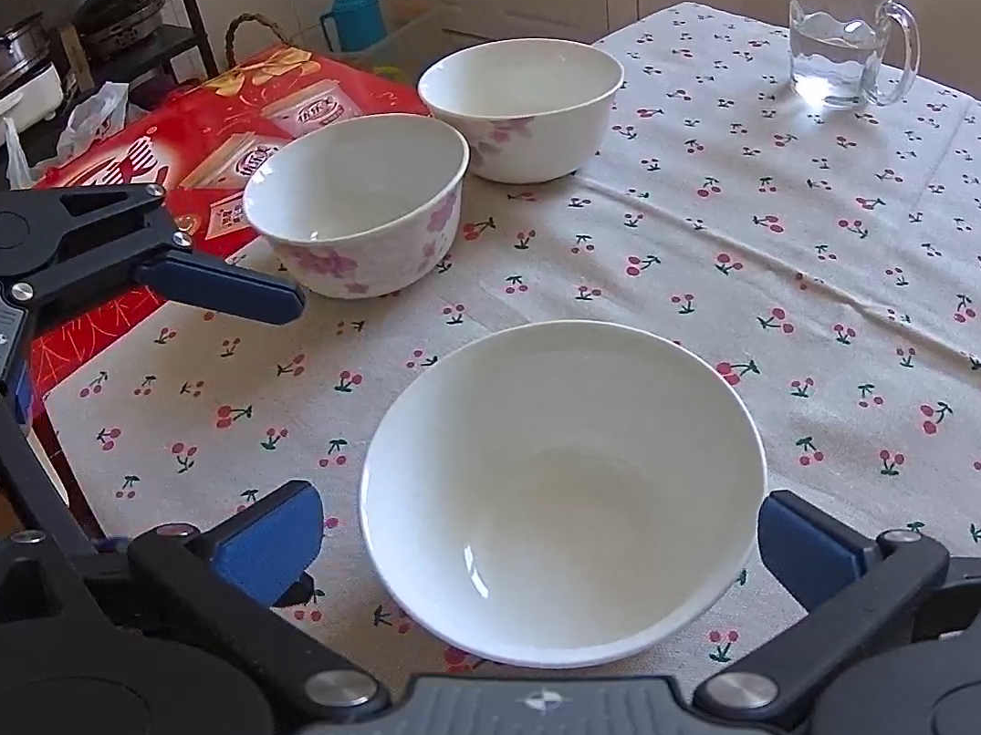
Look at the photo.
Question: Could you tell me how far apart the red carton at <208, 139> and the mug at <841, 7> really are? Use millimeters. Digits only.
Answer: 499

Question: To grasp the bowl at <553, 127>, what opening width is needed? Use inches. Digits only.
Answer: 3.5

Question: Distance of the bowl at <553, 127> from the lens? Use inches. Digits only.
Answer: 12.6

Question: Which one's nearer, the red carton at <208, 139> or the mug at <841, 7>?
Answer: mug

